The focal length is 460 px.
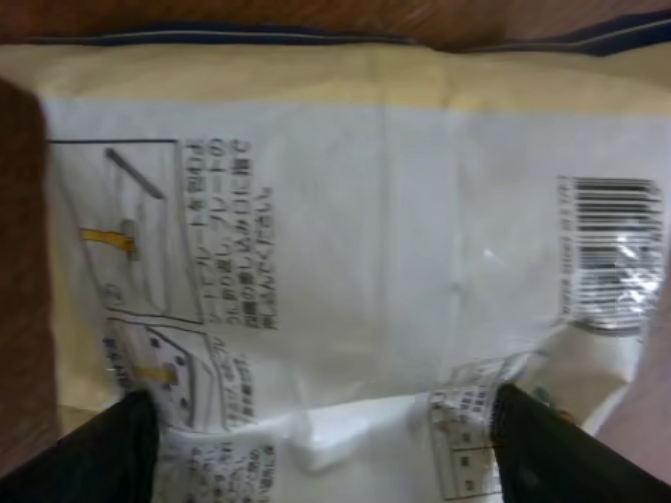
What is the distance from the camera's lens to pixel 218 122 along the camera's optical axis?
0.222 ft

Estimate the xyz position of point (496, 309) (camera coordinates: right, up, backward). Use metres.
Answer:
(0.027, -0.010, -0.076)

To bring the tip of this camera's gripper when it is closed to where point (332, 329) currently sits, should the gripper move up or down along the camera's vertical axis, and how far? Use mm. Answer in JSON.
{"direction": "up", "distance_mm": 21}

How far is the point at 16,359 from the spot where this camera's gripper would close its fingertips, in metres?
0.075

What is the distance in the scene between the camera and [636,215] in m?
0.073

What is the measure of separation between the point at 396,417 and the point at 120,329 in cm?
5.4

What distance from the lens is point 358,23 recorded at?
10.7 cm

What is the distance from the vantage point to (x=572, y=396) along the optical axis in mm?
85

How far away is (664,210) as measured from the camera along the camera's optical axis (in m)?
0.074

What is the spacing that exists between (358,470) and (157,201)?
63mm

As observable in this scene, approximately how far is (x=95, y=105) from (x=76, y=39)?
1.63 inches

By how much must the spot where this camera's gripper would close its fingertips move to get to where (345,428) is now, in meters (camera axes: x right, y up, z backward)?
(0.005, 0.000, 0.009)

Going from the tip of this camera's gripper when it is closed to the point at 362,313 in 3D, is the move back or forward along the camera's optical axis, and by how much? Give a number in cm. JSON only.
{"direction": "back", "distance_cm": 2.0}

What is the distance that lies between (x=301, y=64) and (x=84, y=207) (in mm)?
42

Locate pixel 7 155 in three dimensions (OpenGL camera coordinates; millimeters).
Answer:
(-73, 21, -99)

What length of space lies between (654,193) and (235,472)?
8.9cm

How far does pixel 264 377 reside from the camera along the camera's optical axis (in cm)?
8.0

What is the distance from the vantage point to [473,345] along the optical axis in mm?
79

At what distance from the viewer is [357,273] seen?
0.237ft

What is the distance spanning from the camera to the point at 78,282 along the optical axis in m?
0.079

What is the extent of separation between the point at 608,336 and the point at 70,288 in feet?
0.313

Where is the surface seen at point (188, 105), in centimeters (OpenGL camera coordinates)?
(-2.2, 2.2, -6.8)
